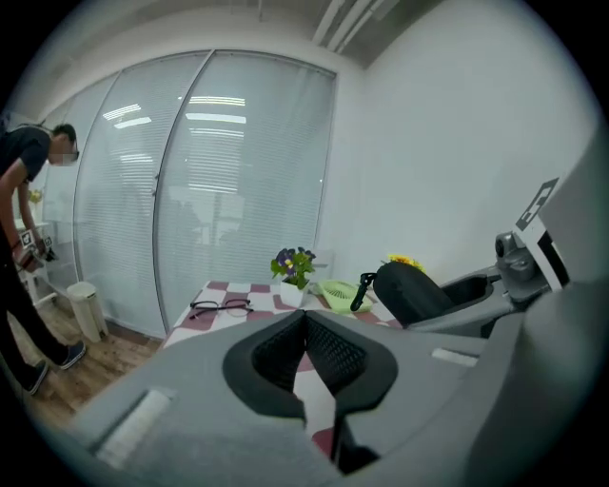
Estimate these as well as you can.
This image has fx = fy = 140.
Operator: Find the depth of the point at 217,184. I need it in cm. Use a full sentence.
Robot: The distance from the camera to the point at 217,184 is 72.8 centimeters.
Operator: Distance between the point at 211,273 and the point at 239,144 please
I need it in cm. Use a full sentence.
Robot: The estimated distance from the point at 239,144 to the point at 211,273 is 81.2 centimeters.
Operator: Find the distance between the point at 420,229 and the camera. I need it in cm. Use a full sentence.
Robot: The distance from the camera to the point at 420,229 is 53.6 centimeters.
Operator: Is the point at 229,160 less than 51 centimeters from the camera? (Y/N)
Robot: N
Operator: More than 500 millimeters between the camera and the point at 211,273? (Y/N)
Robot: Y
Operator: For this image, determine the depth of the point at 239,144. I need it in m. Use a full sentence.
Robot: In camera coordinates, the point at 239,144 has a depth of 0.722 meters.
